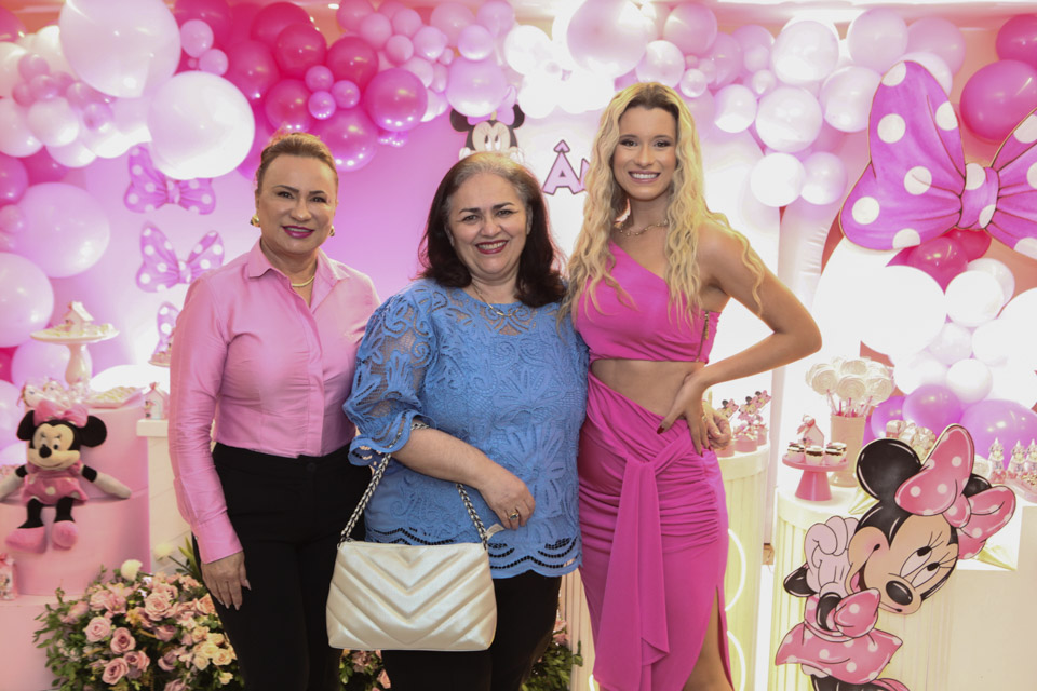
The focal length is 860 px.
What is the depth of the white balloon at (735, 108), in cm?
394.1
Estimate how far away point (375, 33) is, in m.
3.81
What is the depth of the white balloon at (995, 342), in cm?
399.8
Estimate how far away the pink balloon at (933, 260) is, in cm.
411.7
